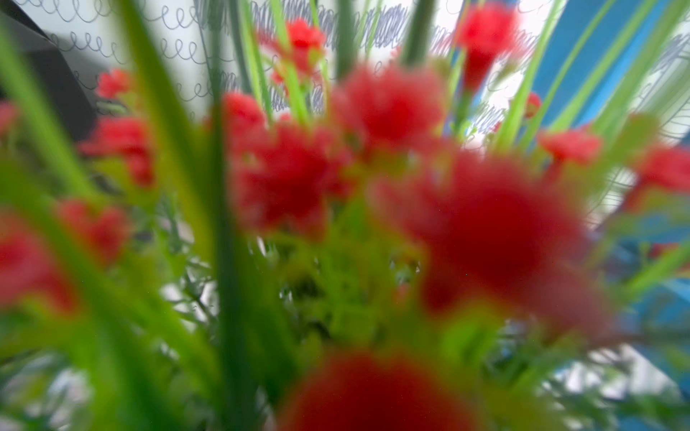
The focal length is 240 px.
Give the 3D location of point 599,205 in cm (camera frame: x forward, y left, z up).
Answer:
(5.5, -6.0, 0.1)

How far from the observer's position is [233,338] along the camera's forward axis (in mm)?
48

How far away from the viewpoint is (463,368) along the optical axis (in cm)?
5.7

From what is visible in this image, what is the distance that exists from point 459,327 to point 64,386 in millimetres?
81

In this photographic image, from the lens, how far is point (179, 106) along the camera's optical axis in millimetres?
54

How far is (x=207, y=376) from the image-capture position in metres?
0.051

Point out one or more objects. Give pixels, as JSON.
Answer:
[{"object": "scribble-patterned wall", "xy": [178, 40]}]

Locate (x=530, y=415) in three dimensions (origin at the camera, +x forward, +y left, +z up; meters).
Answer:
(0.059, -0.046, -0.047)

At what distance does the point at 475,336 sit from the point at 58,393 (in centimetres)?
9.2

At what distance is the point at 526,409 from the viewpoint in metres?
0.060

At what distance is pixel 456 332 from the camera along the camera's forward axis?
5.3 centimetres

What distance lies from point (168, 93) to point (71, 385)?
5.8cm

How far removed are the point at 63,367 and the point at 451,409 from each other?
75 mm

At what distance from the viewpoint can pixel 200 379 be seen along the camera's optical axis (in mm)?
70

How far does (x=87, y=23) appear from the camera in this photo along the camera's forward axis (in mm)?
192
